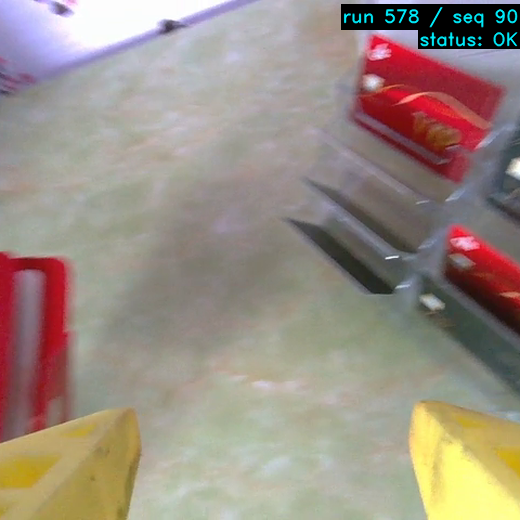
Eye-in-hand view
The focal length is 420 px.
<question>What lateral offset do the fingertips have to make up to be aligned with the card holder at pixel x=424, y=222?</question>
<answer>9.1 centimetres right</answer>
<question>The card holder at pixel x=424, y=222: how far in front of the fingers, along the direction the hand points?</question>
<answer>16.6 centimetres</answer>
